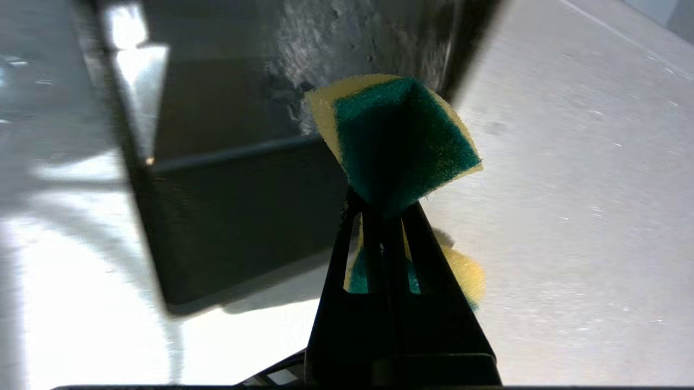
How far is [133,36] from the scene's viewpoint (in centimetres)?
33.3

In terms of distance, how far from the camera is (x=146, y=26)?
0.338 meters

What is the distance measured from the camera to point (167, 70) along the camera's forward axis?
1.173 feet

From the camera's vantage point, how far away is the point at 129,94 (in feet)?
1.126

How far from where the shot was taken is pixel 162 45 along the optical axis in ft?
1.147

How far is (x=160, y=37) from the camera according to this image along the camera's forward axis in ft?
1.137

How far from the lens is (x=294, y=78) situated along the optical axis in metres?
0.428

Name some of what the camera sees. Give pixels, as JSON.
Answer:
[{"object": "sponge", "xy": [398, 141]}]
